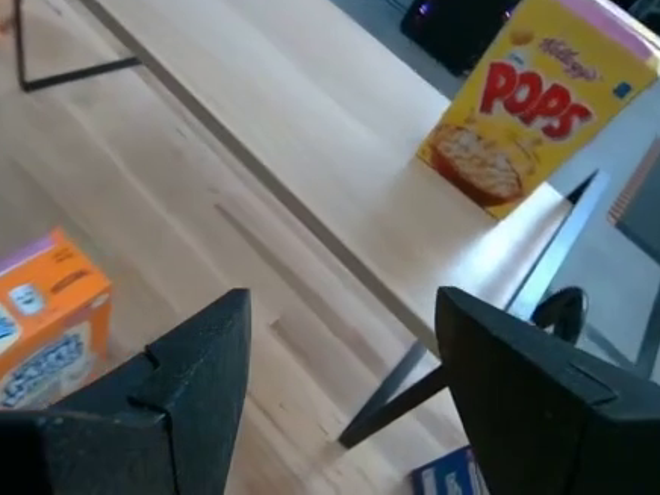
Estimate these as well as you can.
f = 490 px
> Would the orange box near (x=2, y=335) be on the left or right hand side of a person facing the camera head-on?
right
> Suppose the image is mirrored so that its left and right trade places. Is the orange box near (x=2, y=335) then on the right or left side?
right
